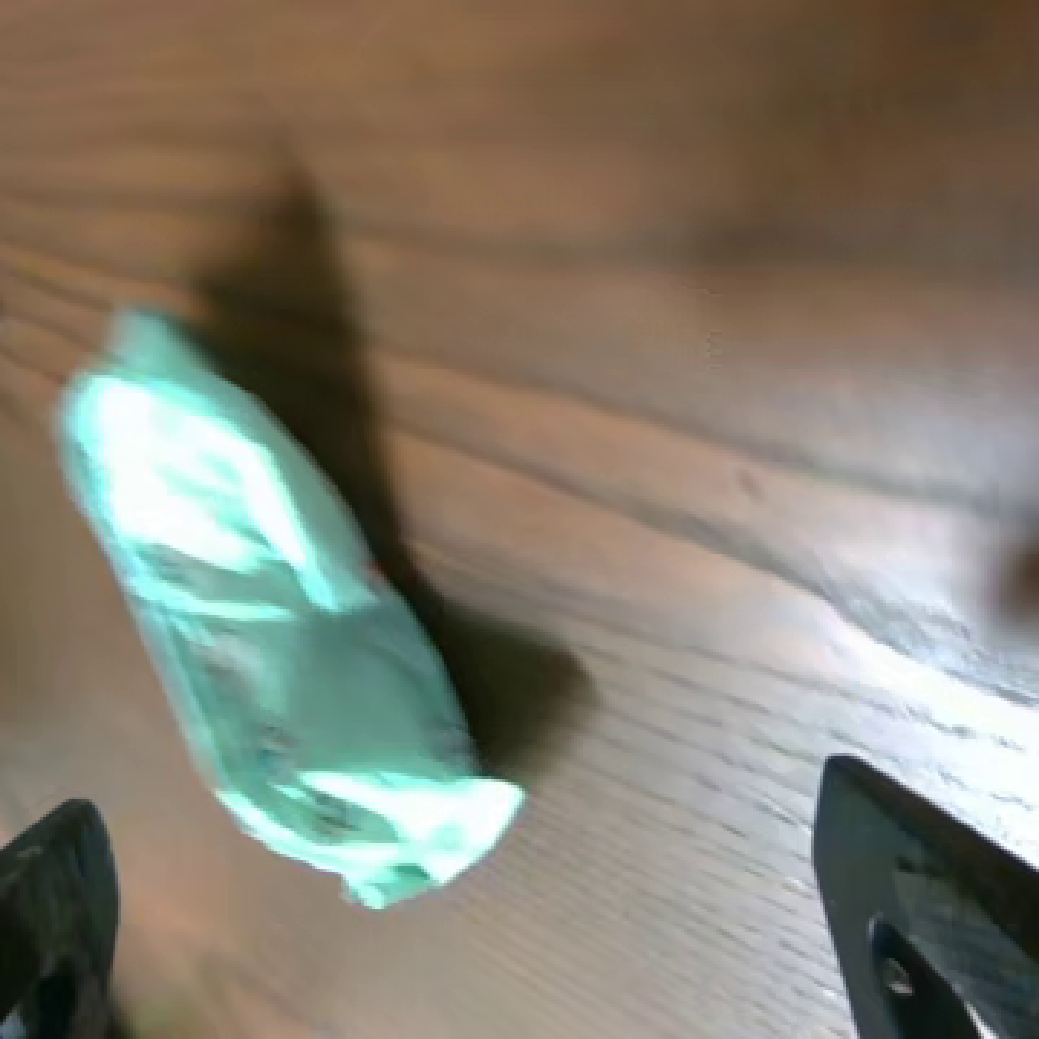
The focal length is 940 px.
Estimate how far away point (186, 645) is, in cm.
16.2
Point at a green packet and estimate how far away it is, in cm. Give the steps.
Position in the image: (301, 668)
Edge pixels: (102, 364), (429, 888)
Size in the image = √((429 − 102)² + (888 − 364)²) = 618 px
Physical size ≈ 10.5 cm
Depth = focal length × physical size ÷ size in the image = 940 × 10.5 ÷ 618 = 16.0 cm
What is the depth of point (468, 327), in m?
0.142
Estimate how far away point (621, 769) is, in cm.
15.3
